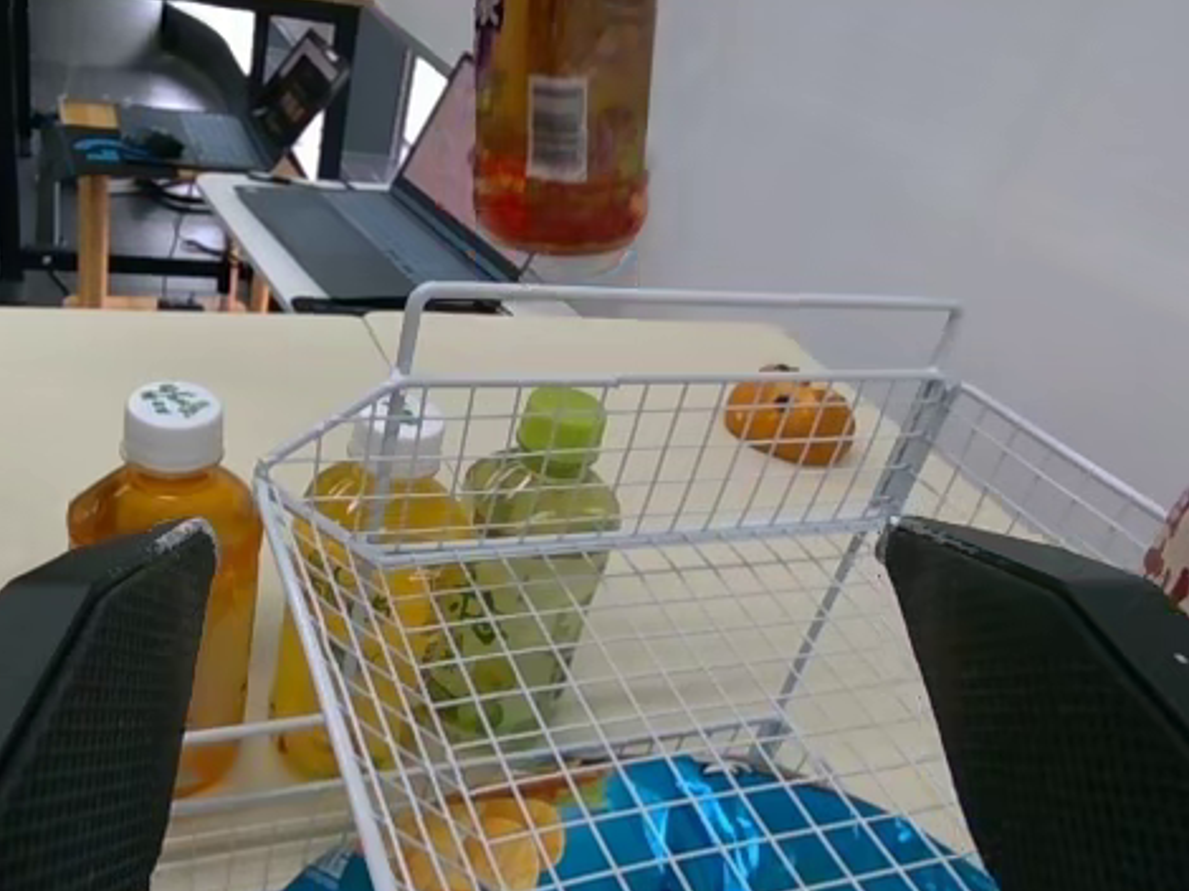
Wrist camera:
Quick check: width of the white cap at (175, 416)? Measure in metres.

Somewhere near 0.03 m.

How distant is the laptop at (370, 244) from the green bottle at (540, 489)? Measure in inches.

It's about 31 in.

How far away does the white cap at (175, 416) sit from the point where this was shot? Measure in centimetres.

31 cm.

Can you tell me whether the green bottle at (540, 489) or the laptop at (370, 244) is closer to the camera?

I'd say the green bottle.

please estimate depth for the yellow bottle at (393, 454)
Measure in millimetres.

Its depth is about 310 mm.

